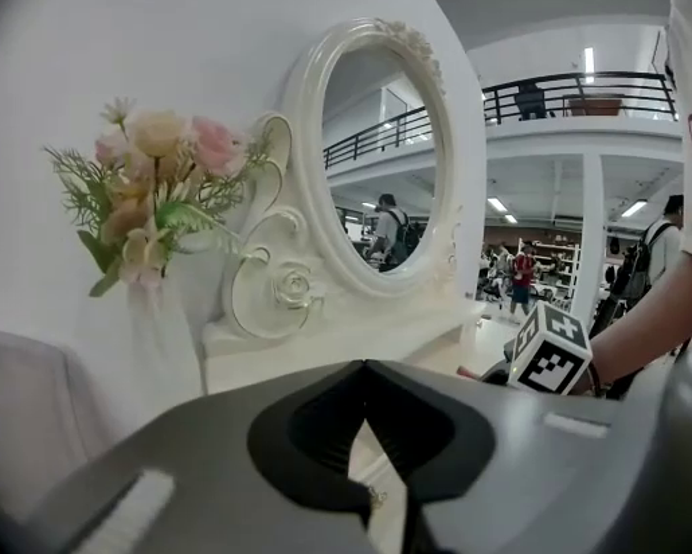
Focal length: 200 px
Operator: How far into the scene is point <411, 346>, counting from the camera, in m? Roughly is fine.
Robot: 0.32
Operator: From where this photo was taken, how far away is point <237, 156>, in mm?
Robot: 139
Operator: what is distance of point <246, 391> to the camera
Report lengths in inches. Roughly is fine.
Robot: 3
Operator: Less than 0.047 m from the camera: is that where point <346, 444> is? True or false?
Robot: False.
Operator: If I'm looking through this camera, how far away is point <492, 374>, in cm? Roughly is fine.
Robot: 24
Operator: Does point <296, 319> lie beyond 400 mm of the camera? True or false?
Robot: False.
